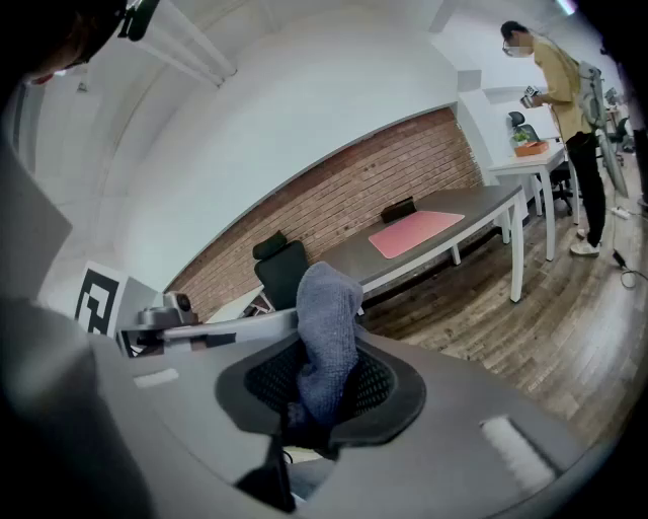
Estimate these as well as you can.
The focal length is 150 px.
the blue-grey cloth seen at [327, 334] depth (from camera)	0.082 meters
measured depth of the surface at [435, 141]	1.011 meters
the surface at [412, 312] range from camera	1.145 meters
